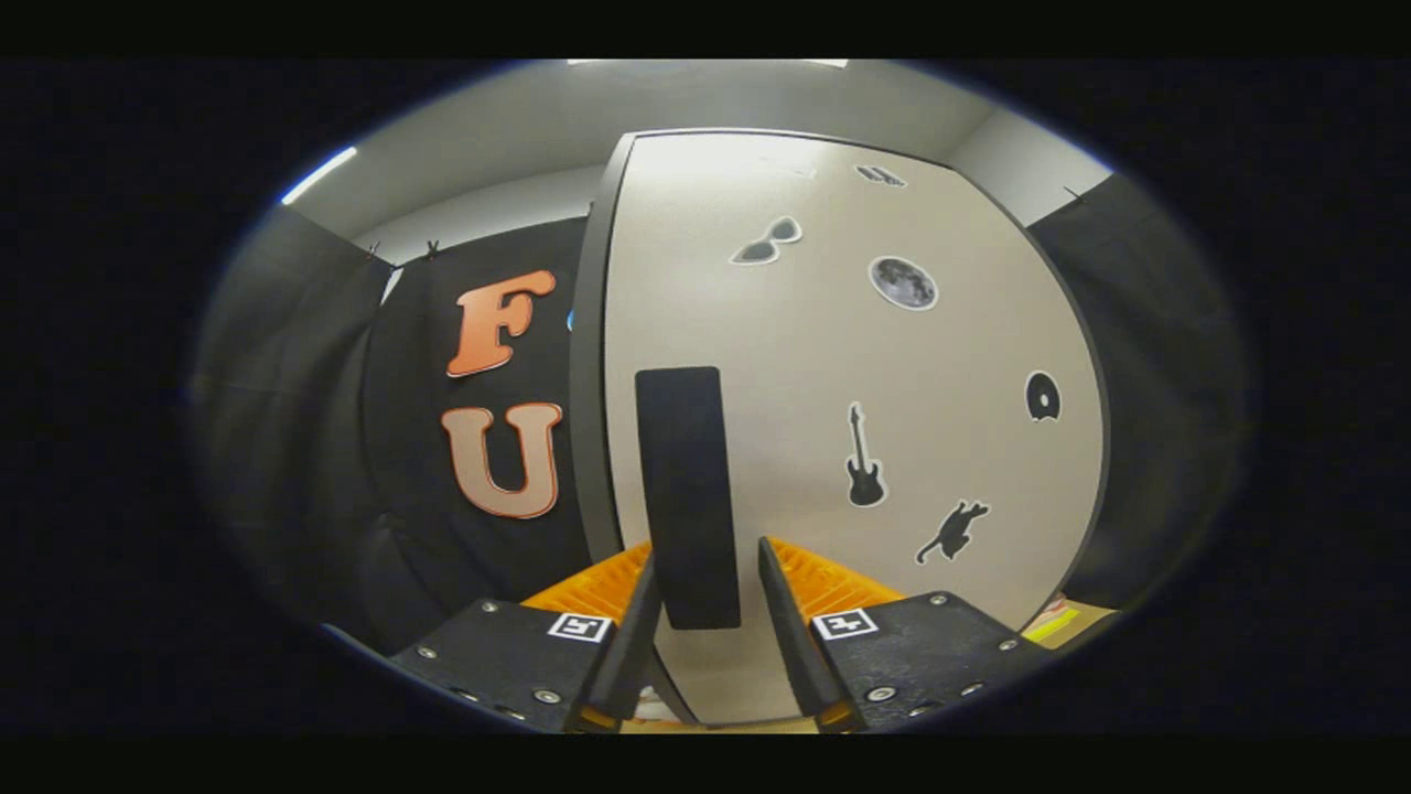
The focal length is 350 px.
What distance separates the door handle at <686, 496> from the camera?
About 12.7 cm from the camera.
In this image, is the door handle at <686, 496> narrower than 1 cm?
No
